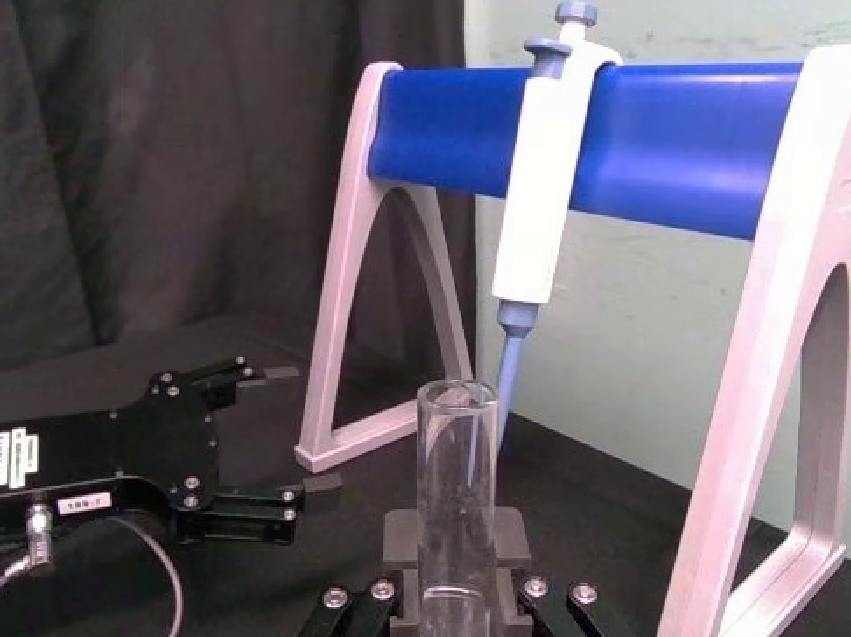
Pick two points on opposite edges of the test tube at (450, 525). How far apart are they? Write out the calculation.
Real span ≈ 1.5 cm
Opposite edges: (421, 525), (492, 525)
Span in pixels = 492 - 421 = 71 px
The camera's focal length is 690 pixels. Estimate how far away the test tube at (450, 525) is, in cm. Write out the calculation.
Depth = focal length · real span / span in pixels = 690 · 1.5 / 71 = 14.6 cm
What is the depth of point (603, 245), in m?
0.823
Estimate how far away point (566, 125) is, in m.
0.310
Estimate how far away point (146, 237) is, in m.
0.708
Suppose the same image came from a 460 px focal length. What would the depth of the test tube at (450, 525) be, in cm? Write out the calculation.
Depth = focal length · real span / span in pixels = 460 · 1.5 / 71 = 9.7 cm
